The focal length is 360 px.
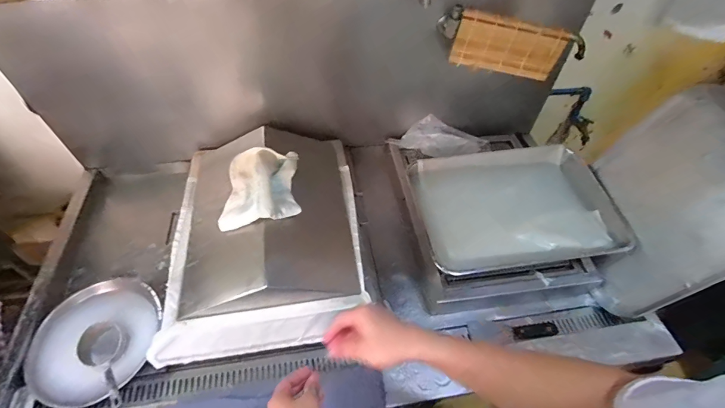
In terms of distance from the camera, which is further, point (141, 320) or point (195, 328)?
point (141, 320)

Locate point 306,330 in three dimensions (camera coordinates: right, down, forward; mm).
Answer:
(-117, 261, 755)

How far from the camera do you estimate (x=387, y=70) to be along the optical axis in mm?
1046

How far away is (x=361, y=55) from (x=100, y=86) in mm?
742

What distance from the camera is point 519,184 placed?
101.2 centimetres

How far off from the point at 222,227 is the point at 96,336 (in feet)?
1.116

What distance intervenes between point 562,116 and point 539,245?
3.063 ft

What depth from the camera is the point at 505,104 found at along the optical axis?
1.297m

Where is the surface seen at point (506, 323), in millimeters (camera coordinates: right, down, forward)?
(351, 291, 889)

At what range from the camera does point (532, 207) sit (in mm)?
984

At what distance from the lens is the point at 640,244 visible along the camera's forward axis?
88.6cm

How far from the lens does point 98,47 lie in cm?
99.8

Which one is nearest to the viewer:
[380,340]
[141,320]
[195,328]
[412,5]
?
[380,340]

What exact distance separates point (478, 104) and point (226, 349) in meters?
1.167

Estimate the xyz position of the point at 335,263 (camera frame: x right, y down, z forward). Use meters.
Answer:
(-0.057, 0.128, 0.790)

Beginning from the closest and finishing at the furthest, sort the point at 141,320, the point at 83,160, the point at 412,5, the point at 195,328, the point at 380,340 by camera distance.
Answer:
the point at 380,340
the point at 195,328
the point at 141,320
the point at 412,5
the point at 83,160

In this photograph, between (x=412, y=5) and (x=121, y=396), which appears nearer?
(x=121, y=396)

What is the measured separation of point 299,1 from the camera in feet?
3.187

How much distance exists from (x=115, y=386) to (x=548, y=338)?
90.2cm

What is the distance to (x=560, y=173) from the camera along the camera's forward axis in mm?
1033

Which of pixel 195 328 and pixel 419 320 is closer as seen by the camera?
pixel 195 328

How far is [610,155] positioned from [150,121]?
1.298 m

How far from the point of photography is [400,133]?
1164mm
